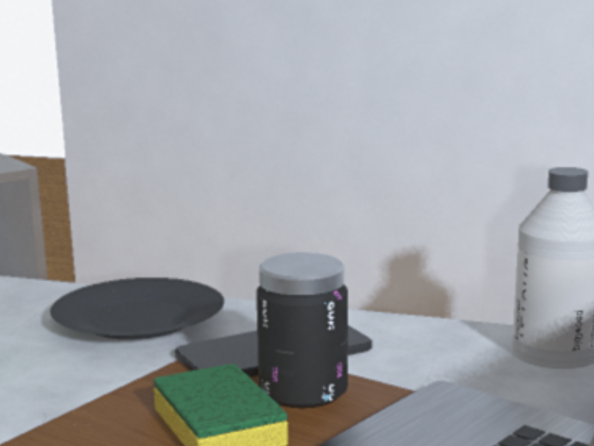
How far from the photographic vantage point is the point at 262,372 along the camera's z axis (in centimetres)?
80.6

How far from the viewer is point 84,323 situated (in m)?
0.954

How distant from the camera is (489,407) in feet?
2.527

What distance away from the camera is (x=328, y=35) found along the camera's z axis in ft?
3.678

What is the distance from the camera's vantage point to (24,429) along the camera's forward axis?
2.539ft
